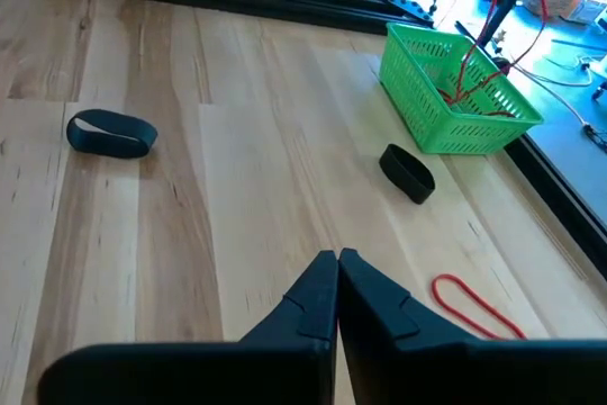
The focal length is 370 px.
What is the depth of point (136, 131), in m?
0.24
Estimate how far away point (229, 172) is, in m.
0.27
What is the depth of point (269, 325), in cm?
6.3
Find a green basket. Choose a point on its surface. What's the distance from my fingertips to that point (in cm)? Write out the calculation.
Where the fingertips would meet: pixel (341, 265), depth ≈ 10.9 cm
Green basket: pixel (425, 52), depth ≈ 41.3 cm
Ahead = object depth − fingertip depth = 41.3 − 10.9 = 30.4 cm
Right of the fingertips ≈ 12.5 cm
Down from the fingertips ≈ -18.9 cm
Distance = √(ahead² + right² + down²) = √(30.4² + 12.5² + (-18.9)²) = 37.9 cm
